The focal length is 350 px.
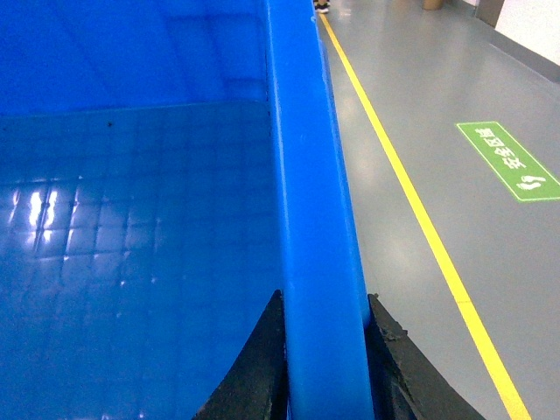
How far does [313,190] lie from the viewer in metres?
0.08

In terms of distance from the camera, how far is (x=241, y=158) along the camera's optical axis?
267 millimetres

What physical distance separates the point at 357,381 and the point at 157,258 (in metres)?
0.20

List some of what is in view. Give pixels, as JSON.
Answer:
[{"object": "green floor sign", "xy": [509, 162]}]

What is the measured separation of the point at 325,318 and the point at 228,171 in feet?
0.68

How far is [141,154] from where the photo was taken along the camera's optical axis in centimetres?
27.0

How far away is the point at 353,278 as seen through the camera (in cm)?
7.4

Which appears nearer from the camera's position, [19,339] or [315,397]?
[315,397]

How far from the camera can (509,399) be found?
1043 millimetres

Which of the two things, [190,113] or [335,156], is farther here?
[190,113]

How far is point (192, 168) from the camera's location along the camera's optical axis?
0.27 meters

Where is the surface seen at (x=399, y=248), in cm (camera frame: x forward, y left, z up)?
(144.6, -46.6, -12.8)

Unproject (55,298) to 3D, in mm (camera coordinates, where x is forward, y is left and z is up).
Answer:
(232, 154, -55)

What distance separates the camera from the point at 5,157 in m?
0.27

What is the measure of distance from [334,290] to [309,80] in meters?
0.06

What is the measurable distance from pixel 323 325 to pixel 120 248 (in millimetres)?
213

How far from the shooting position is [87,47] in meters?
0.24
